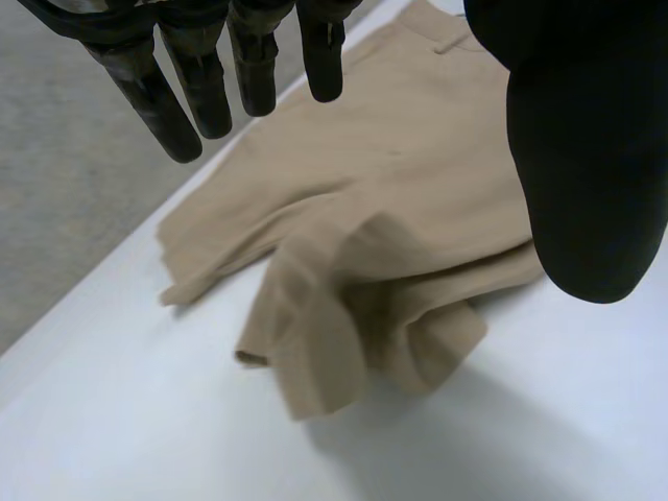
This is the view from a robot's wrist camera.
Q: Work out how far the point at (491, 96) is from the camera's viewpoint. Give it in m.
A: 0.397 m.
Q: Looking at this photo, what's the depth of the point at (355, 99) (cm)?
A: The depth is 51.6 cm.
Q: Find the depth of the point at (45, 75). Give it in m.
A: 0.525 m.
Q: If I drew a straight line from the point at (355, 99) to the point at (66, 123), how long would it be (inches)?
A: Estimated: 15.6 in.
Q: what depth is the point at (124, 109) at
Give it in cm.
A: 58.8 cm or so.
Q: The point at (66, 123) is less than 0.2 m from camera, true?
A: no
